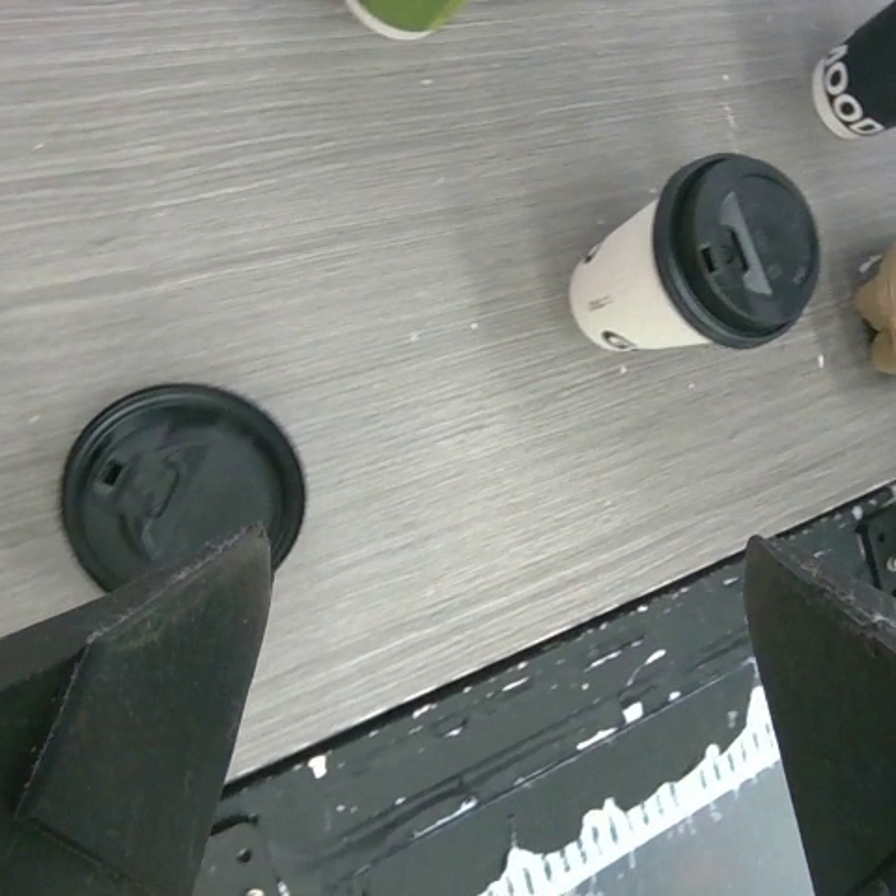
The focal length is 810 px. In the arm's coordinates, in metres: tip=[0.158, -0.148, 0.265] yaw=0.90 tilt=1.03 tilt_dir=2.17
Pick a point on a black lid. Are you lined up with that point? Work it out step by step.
Black lid: pixel (180, 475)
Going straight down, the gripper lands at: (269, 534)
Gap right in the image ≈ -0.042 m
Gap up in the image ≈ 0.025 m
Image right, in the arm's axes = (cos(yaw), sin(yaw)) = (cos(0.90), sin(0.90)) = (0.622, 0.783)
Image up, in the arm's axes = (-sin(yaw), cos(yaw)) = (-0.783, 0.622)
Move = gap right · image right + gap up · image up = -0.042 · (0.622, 0.783) + 0.025 · (-0.783, 0.622) = (-0.046, -0.017) m
New position = tip + move = (0.158, -0.148) + (-0.046, -0.017) = (0.112, -0.165) m
Length of the move = √((-0.046)² + (-0.017)²) = 0.049 m
Lined up (within 0.02 m)? 0.049 ≥ 0.02, so no
